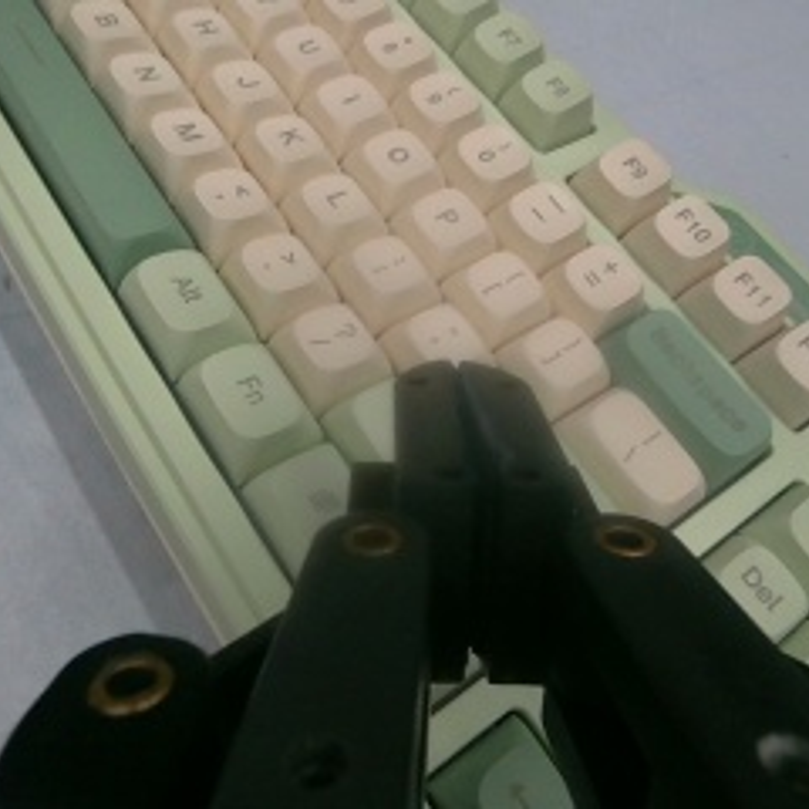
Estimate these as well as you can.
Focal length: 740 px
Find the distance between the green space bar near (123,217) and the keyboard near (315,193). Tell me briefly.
roughly 0.038 metres
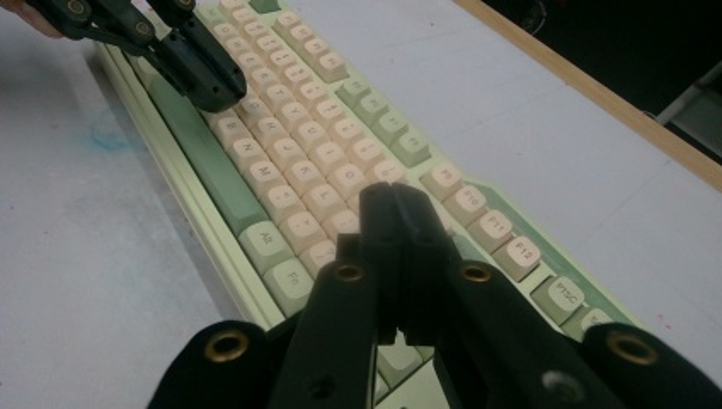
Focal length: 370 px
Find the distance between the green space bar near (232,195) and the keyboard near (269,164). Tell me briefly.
roughly 0.027 metres
